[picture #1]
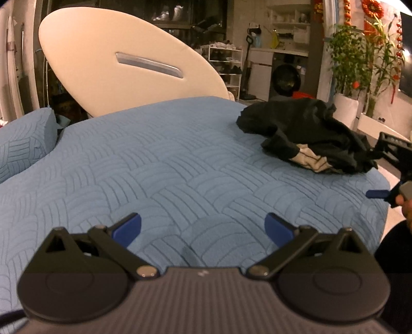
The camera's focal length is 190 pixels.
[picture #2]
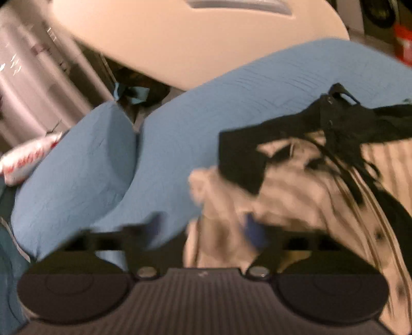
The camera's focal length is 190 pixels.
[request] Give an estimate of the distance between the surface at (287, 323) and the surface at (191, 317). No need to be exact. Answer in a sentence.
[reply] Between the surface at (287, 323) and the surface at (191, 317), the distance is 1 inch.
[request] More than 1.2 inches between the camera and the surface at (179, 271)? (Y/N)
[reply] Y
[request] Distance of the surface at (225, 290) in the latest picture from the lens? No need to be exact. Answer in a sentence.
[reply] The estimated depth of the surface at (225, 290) in the latest picture from the camera is 2 inches.
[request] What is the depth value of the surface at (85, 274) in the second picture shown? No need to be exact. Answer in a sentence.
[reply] The camera depth at the surface at (85, 274) in the second picture shown is 2 inches.
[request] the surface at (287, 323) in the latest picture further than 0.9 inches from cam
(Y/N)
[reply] Y
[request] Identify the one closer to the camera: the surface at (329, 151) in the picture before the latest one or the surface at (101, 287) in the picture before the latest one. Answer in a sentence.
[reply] The surface at (329, 151) in the picture before the latest one and the surface at (101, 287) in the picture before the latest one differ in depth, and the closer of them is the surface at (101, 287) in the picture before the latest one.
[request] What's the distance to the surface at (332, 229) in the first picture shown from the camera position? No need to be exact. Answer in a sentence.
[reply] The estimated depth of the surface at (332, 229) in the first picture shown from the camera is 11 inches.
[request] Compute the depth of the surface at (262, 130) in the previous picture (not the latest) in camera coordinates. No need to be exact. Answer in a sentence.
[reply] The camera sees the surface at (262, 130) in the previous picture (not the latest) at a depth of 21 inches.
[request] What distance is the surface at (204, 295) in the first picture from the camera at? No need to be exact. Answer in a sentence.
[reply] From where the picture was taken, the surface at (204, 295) in the first picture is about 2 inches away.
